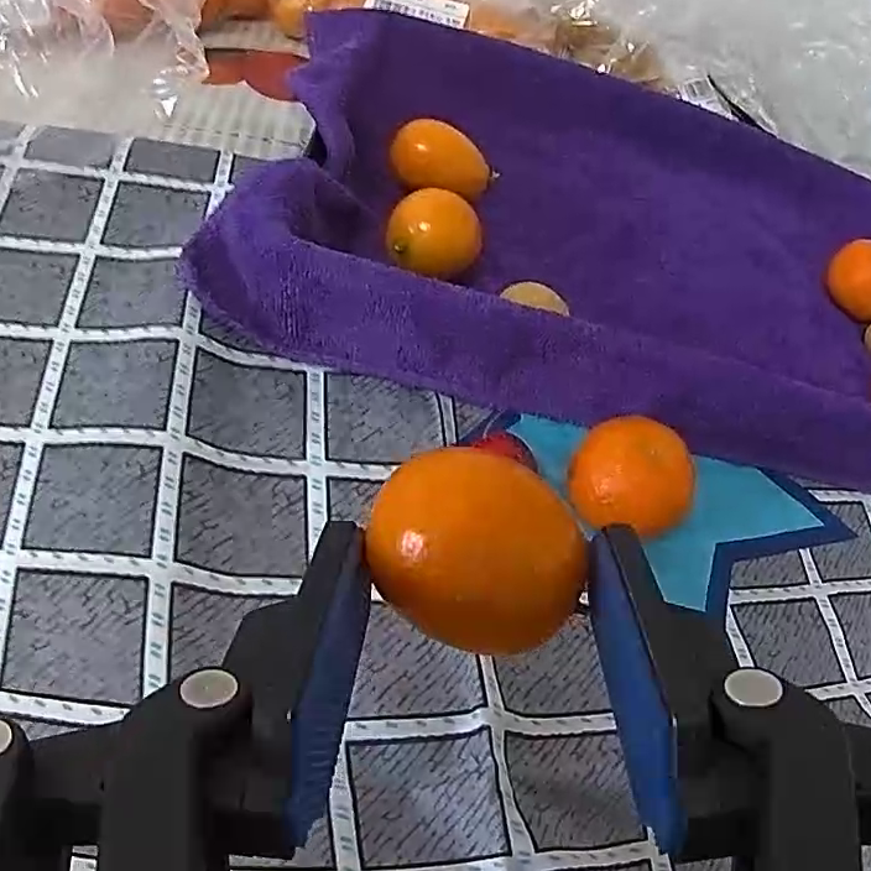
Query: With the camera turning leftward, would whatever is at the centre of the current view leave the shot later or earlier than the soft purple towel near [686, 236]?
A) earlier B) later
Result: B
Query: One statement says the soft purple towel near [686, 236] is right of the image centre; another says it is left. Which should be accepted, the first or the second?
A) the second B) the first
Result: B
